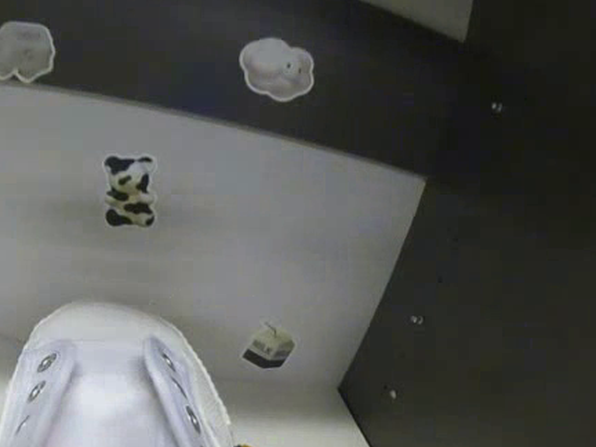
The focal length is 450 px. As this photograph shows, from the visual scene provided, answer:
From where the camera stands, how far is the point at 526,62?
240mm

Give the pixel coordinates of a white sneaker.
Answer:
(105,435)

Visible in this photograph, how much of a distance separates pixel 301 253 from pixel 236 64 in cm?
15.6

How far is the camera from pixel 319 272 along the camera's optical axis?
329 millimetres

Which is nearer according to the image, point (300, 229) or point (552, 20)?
point (552, 20)

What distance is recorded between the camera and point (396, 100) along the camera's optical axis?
30.2cm

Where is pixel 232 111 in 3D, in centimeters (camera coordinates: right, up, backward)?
(-4.1, 8.3, -27.7)

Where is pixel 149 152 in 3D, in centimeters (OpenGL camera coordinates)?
(-9.5, 5.3, -27.0)

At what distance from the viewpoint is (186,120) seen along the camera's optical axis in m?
0.271

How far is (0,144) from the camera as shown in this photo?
0.786ft

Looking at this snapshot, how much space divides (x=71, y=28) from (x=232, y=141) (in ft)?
0.456

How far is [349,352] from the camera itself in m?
0.361

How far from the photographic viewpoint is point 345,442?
302mm

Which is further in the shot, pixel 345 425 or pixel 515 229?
pixel 345 425

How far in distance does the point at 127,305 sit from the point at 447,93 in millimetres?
300

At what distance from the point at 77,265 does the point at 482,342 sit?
27.1cm

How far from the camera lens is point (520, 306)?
0.711ft

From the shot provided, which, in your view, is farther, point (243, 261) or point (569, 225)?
point (243, 261)
